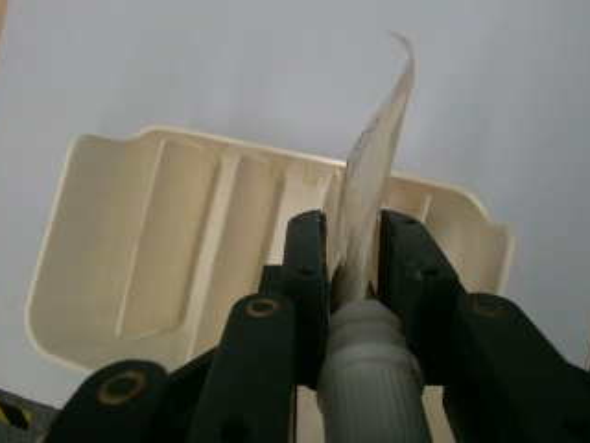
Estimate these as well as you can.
Input: In this picture, how far from the camera is the ridged tray at pixel <150, 240>?
Output: 25.2cm.
Input: In this picture, how far from the camera is the surface at <115, 200>?
Output: 25.6cm.
Input: In this picture, how far from the camera is the spouted pouch at pixel <371, 176>?
Output: 10.4cm.
Input: In this picture, how far from the camera is the surface at <574, 357>?
Output: 23.4cm.
